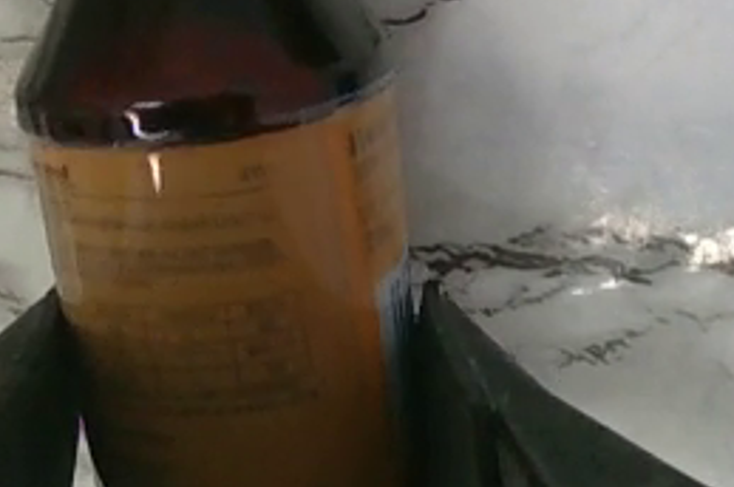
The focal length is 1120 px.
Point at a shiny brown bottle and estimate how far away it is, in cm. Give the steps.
Pixel: (219, 284)
Edge pixels: (41, 206), (394, 134)
Size in the image = sqrt((394 - 41)^2 + (206 - 134)^2) = 360 px
True size ≈ 4.1 cm
Depth = focal length * true size / size in the image = 1120 * 4.1 / 360 = 12.8 cm
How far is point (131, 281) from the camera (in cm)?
12.0
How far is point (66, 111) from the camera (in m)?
0.119
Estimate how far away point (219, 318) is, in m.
0.119
